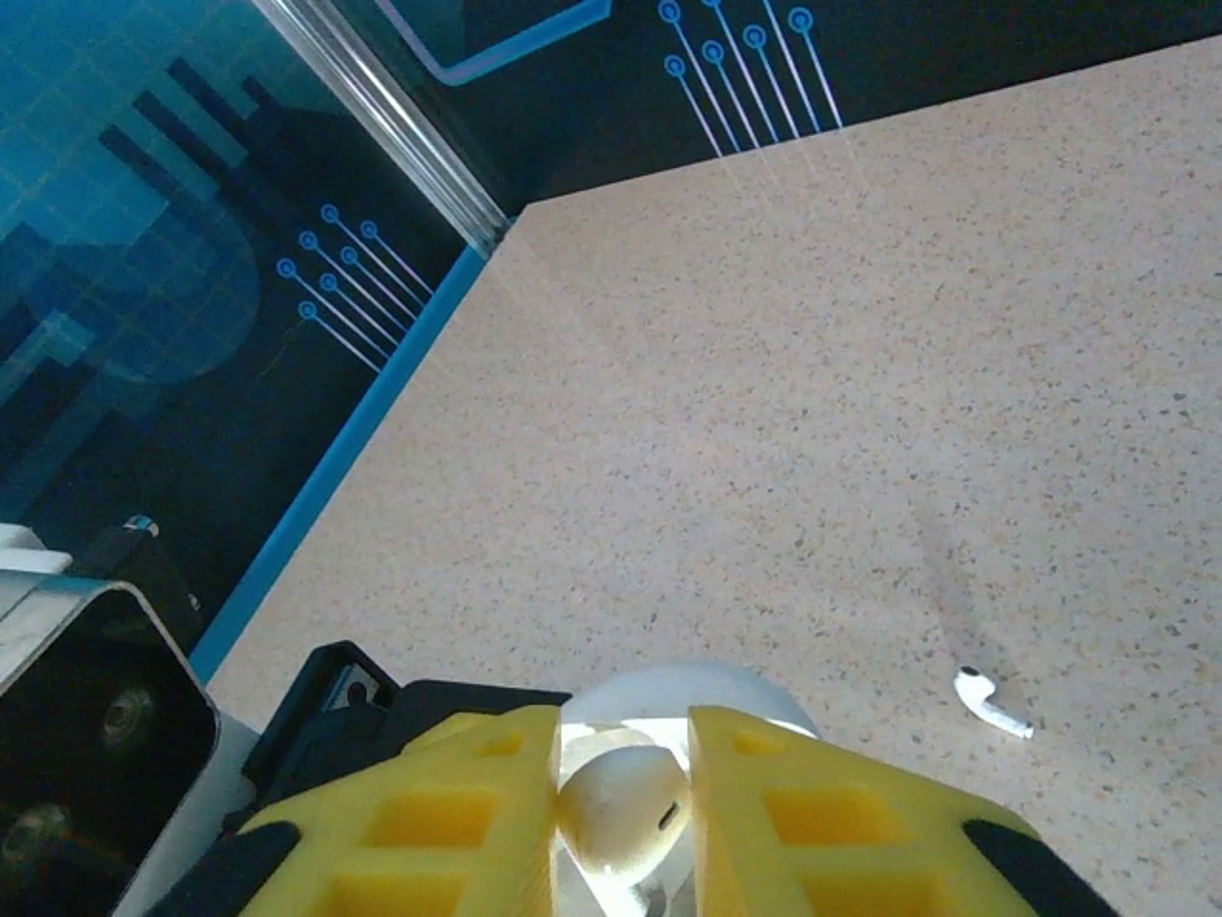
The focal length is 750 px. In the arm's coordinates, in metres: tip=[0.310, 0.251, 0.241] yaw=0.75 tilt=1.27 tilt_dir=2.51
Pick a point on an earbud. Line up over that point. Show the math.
Earbud: pixel (974, 686)
Going straight down, the gripper lands at: (632, 749)
Offset right in the image ≈ 0.024 m
Offset up in the image ≈ 0.094 m
Image right, in the arm's axes = (cos(yaw), sin(yaw)) = (cos(0.75), sin(0.75)) = (0.732, 0.682)
Image up, in the arm's axes = (-sin(yaw), cos(yaw)) = (-0.682, 0.732)
Move = offset right * image right + offset up * image up = 0.024 * (0.732, 0.682) + 0.094 * (-0.682, 0.732) = (-0.047, 0.085) m
Goal = tip + move = (0.310, 0.251) + (-0.047, 0.085) = (0.263, 0.336) m
Distance to move = sqrt((-0.047)^2 + 0.085^2) = 0.097 m
Lined up before moving (within 0.02 m)? 0.097 >= 0.02, so no
